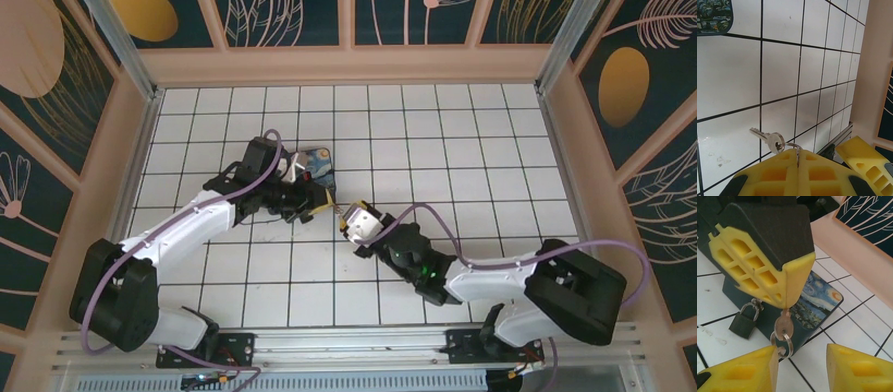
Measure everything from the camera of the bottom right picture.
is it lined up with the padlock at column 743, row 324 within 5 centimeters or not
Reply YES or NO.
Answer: NO
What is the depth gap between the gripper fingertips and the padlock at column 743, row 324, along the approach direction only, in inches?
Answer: approx. 5.0 inches
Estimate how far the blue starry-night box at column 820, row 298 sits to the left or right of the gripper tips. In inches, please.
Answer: 1.3 inches right
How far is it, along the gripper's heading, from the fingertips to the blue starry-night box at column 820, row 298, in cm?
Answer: approx. 17.2 centimeters
